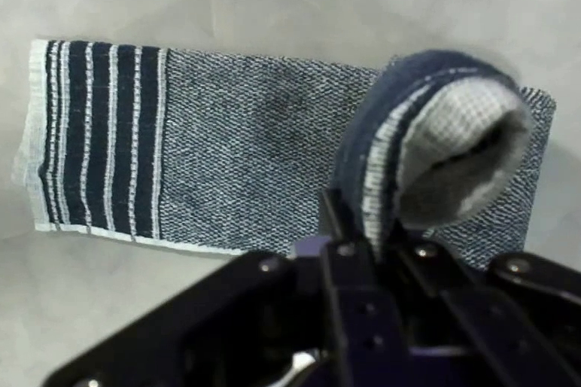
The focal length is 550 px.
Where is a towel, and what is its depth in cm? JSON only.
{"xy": [249, 149], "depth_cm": 41.7}
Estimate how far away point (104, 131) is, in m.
0.441
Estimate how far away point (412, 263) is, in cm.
12.4
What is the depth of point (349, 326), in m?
0.094
